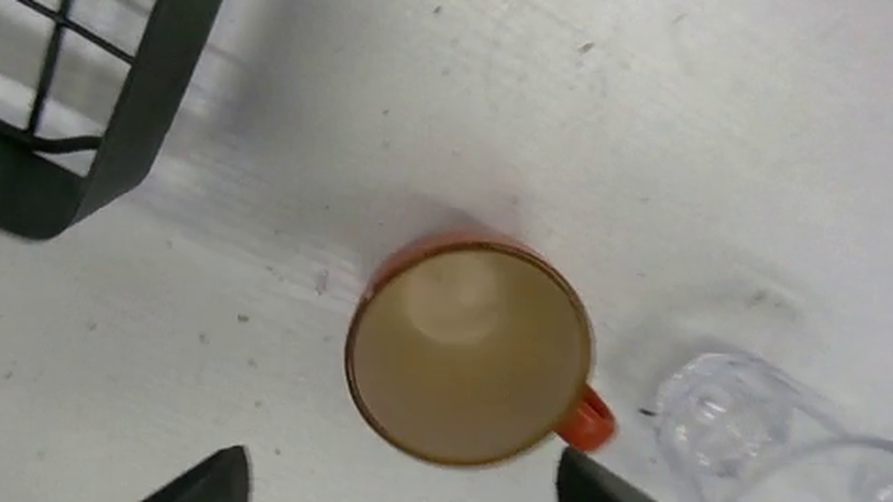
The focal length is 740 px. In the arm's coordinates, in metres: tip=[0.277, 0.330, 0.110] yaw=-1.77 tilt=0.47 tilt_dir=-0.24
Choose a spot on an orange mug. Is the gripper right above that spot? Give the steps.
Orange mug: at (470, 334)
Spot straight below the gripper: (394, 303)
Error right in the image ≈ 0.025 m
Error up in the image ≈ -0.012 m
Image right, in the arm's axes = (cos(yaw), sin(yaw)) = (cos(-1.77), sin(-1.77)) = (-0.198, -0.980)
Image up, in the arm's axes = (-sin(yaw), cos(yaw)) = (0.980, -0.198)
Move = error right × image right + error up × image up = 0.025 × (-0.198, -0.980) + (-0.012) × (0.980, -0.198) = (-0.017, -0.022) m
Target = tip + move = (0.277, 0.330) + (-0.017, -0.022) = (0.260, 0.308) m
Distance to move = √((-0.017)² + (-0.022)²) = 0.028 m
Lined up (within 0.02 m)? 0.028 ≥ 0.02, so no
